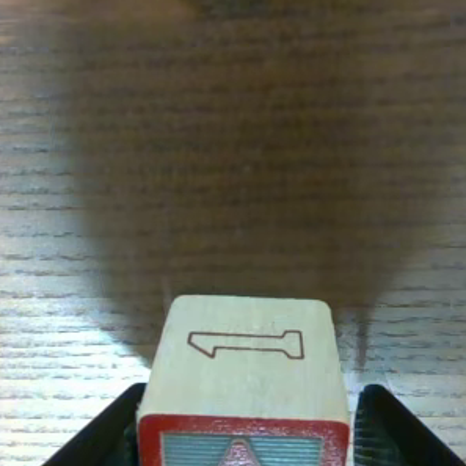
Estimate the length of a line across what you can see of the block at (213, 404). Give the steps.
Physical span ≈ 2.8 cm
Endpoints: (141, 404), (345, 404)
Span in pixels = 345 − 141 = 204 px
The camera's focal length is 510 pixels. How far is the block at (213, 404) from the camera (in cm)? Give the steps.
Depth = focal length × physical span / span in pixels = 510 × 2.8 / 204 = 7.0 cm
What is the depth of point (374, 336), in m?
0.099
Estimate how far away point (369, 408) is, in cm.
8.3
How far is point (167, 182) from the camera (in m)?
0.087
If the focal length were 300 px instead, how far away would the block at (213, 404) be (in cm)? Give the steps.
Depth = focal length × physical span / span in pixels = 300 × 2.8 / 204 = 4.1 cm
